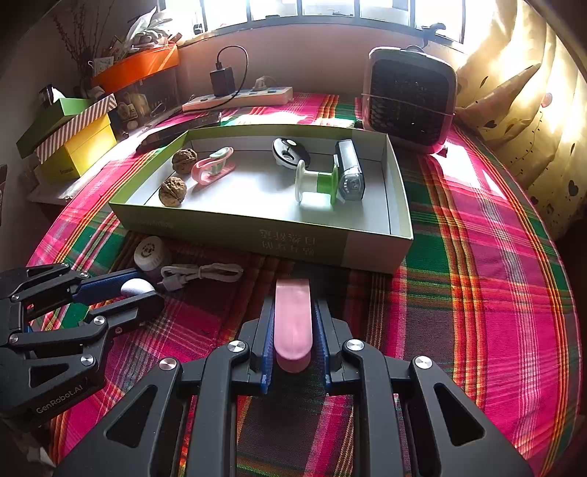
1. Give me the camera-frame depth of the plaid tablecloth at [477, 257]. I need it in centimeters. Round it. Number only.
14
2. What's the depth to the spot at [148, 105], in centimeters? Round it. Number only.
44
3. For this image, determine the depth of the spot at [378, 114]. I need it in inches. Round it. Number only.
9
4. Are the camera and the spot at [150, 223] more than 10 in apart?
No.
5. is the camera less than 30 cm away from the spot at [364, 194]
Yes.
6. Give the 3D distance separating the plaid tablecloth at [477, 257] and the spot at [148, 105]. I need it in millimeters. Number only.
743
